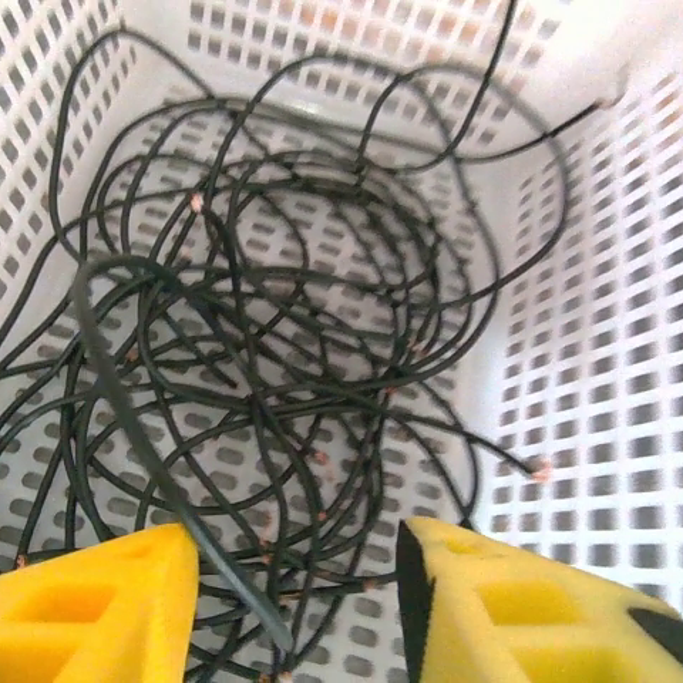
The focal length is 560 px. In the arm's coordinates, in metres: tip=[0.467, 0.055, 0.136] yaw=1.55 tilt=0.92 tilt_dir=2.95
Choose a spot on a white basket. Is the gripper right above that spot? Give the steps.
White basket: at (606, 369)
Going straight down, the gripper lands at: (227, 580)
Offset right in the image ≈ 0.120 m
Offset up in the image ≈ 0.064 m
Image right, in the arm's axes = (cos(yaw), sin(yaw)) = (cos(1.55), sin(1.55)) = (0.021, 1.000)
Image up, in the arm's axes = (-sin(yaw), cos(yaw)) = (-1.000, 0.021)
Move = offset right × image right + offset up × image up = 0.120 × (0.021, 1.000) + 0.064 × (-1.000, 0.021) = (-0.061, 0.121) m
Goal = tip + move = (0.467, 0.055) + (-0.061, 0.121) = (0.406, 0.176) m
Length of the move = √((-0.061)² + 0.121²) = 0.136 m
Lined up (within 0.02 m)? 0.136 ≥ 0.02, so no
